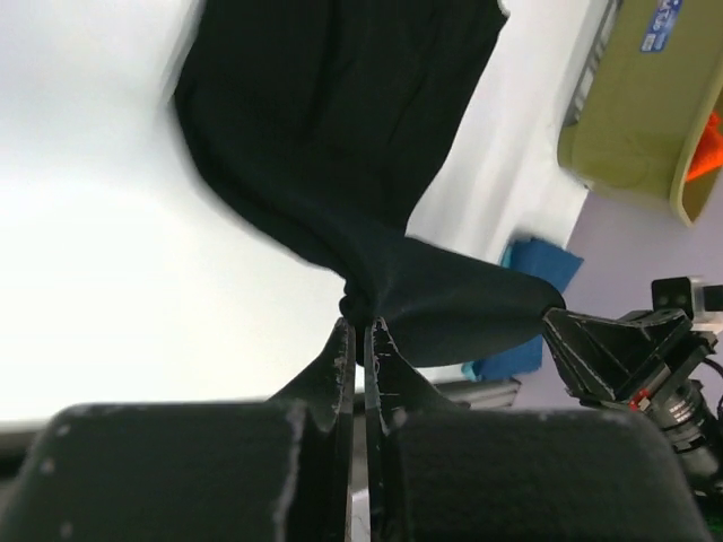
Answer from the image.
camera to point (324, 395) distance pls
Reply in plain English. Along the camera's viewing axis, point (324, 395) is 3.2 inches out.
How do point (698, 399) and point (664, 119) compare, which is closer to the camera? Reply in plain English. When point (698, 399) and point (664, 119) are compared by distance to the camera, the closer is point (698, 399).
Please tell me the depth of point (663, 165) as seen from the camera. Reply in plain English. Seen from the camera, point (663, 165) lies at a depth of 21.9 inches.
